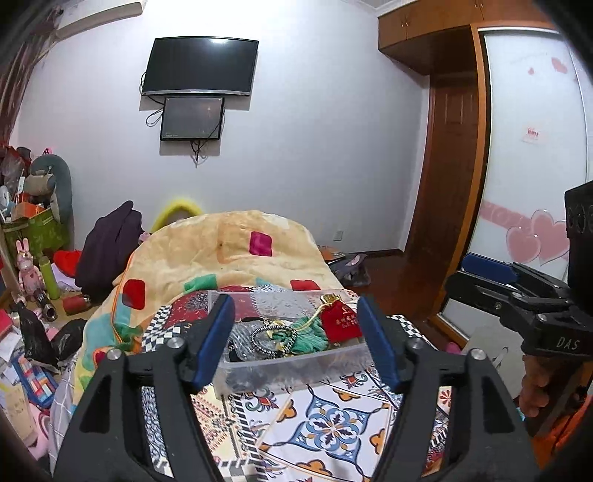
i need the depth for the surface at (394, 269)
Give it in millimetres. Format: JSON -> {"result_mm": 2095}
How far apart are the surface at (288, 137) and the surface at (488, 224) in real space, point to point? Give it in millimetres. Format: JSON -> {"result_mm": 1433}
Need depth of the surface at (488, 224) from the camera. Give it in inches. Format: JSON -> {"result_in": 37.4}
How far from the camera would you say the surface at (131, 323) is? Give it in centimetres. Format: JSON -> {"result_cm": 46.0}
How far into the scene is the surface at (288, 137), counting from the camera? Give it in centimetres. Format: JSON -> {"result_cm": 152.0}
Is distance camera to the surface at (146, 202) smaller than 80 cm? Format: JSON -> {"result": false}
